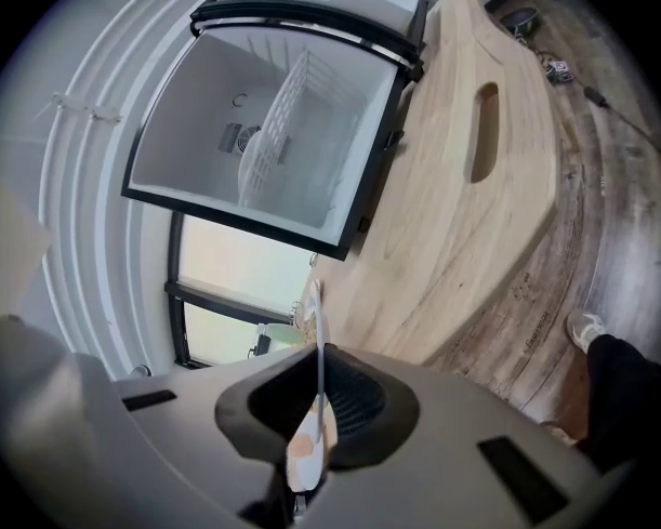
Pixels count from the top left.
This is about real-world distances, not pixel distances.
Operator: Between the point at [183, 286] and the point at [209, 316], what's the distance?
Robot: They're about 321 mm apart.
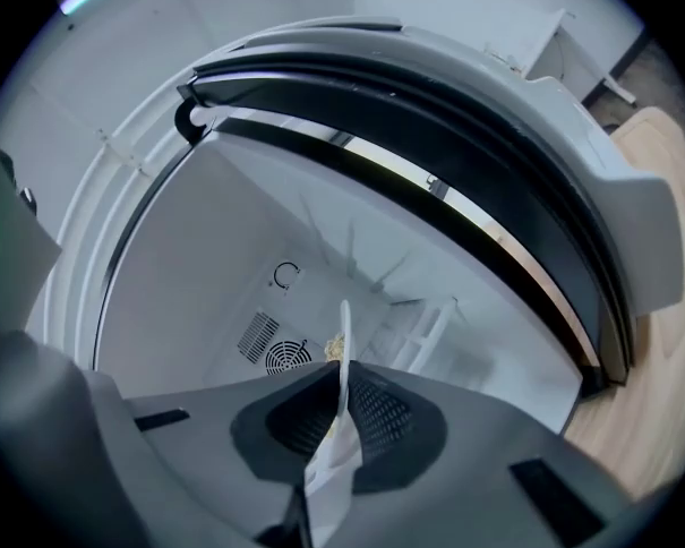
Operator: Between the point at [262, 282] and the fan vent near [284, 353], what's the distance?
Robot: They're about 128 mm apart.
